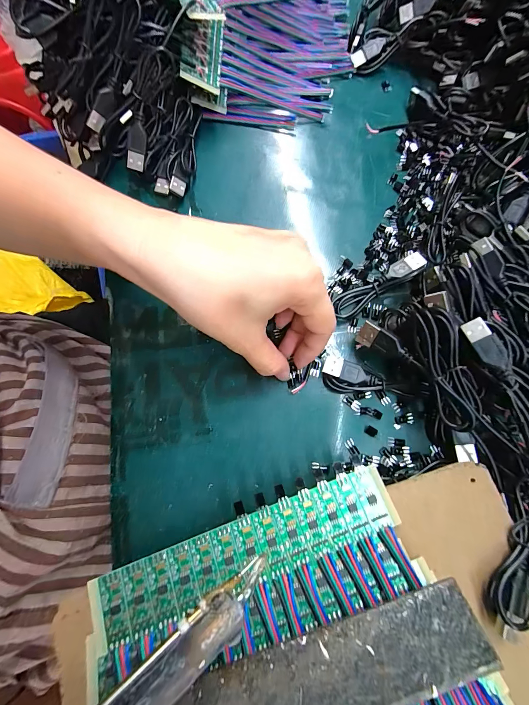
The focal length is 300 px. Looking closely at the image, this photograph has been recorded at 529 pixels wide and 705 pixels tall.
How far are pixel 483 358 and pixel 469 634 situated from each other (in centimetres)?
13.3

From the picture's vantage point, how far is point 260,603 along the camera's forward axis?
155 millimetres

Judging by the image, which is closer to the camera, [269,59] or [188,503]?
[188,503]

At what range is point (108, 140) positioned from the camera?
0.806 ft

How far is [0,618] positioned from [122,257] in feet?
0.89

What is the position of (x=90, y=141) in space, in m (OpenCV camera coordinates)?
(-0.141, -0.171, 0.246)

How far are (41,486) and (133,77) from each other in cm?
32.3

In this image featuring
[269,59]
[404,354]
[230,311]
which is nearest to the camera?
[230,311]

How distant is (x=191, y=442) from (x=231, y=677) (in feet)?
0.39

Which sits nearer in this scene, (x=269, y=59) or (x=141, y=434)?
(x=141, y=434)

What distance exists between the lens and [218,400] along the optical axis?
222 mm

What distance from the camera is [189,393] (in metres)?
0.22

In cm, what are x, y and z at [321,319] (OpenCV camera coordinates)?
(3.3, -1.9, 17.5)

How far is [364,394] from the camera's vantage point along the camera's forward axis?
221mm

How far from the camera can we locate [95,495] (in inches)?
10.31

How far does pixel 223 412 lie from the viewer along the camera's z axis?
220 millimetres

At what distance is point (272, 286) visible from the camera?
0.15 metres

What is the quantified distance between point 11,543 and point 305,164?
0.38 metres

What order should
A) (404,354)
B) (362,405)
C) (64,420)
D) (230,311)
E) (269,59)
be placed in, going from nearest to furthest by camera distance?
1. (230,311)
2. (404,354)
3. (362,405)
4. (64,420)
5. (269,59)

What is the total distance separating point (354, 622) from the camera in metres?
0.13

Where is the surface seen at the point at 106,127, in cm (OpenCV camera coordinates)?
(-12.4, -17.7, 23.8)

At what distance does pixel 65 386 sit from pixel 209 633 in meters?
0.23
